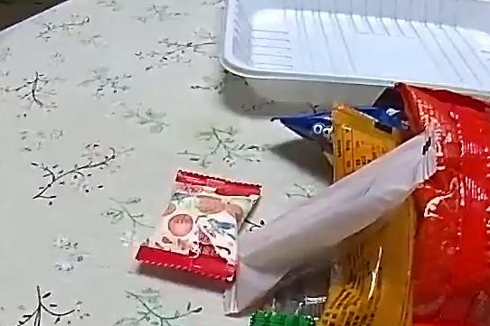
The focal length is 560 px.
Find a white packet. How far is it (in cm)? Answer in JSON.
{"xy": [306, 237], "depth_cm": 21.2}
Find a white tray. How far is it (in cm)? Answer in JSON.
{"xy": [321, 41], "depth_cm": 43.4}
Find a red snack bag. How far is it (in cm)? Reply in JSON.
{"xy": [466, 209], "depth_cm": 22.1}
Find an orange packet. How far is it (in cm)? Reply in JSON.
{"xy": [366, 319], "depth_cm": 19.9}
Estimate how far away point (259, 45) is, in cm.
42.2
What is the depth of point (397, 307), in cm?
20.2
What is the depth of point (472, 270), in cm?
21.7
